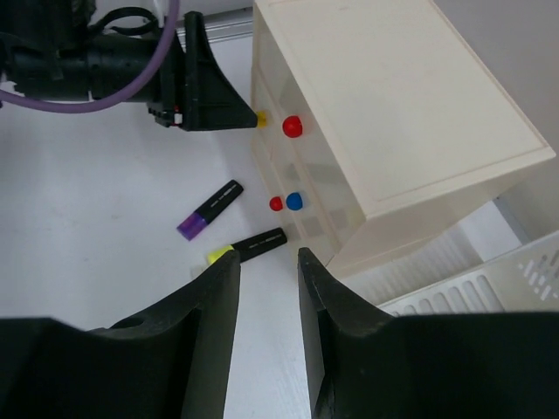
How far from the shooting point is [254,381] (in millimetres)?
394

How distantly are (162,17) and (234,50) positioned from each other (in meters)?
0.329

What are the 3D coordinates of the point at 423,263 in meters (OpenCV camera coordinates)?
(0.197, 0.071, 0.476)

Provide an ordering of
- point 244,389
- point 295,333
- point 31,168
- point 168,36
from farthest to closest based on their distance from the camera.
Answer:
point 31,168 → point 295,333 → point 244,389 → point 168,36

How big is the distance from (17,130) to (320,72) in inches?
18.68

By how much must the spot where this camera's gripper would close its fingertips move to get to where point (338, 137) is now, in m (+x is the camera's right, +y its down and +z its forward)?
(0.047, -0.073, 0.101)

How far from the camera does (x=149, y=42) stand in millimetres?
297

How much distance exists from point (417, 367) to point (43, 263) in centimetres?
50.2

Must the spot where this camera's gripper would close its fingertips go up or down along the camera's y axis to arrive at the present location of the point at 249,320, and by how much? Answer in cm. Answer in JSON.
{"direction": "down", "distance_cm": 11.4}

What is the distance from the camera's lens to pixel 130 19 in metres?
0.299

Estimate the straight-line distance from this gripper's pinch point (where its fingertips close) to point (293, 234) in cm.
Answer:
27.2

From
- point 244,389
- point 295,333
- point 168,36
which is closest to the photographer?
point 168,36

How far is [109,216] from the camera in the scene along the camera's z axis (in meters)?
0.458

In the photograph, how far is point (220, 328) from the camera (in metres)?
0.102

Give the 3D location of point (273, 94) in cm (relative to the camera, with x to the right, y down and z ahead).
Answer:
(-0.7, -11.5, 33.8)

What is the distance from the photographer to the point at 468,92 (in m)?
0.282

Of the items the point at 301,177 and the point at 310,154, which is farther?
the point at 301,177

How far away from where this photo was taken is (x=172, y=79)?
0.301m

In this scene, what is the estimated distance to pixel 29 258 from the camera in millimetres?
425

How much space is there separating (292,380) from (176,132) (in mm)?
381

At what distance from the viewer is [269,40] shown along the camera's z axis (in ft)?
0.989

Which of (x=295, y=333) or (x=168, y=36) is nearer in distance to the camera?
(x=168, y=36)

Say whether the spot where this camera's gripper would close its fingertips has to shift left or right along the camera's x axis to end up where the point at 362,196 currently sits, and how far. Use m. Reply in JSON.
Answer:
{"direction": "right", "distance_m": 0.060}

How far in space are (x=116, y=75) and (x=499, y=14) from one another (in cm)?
49.4

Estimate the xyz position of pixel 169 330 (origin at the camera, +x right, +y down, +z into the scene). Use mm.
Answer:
(-21, 22, 65)

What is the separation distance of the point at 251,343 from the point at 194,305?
1.152ft
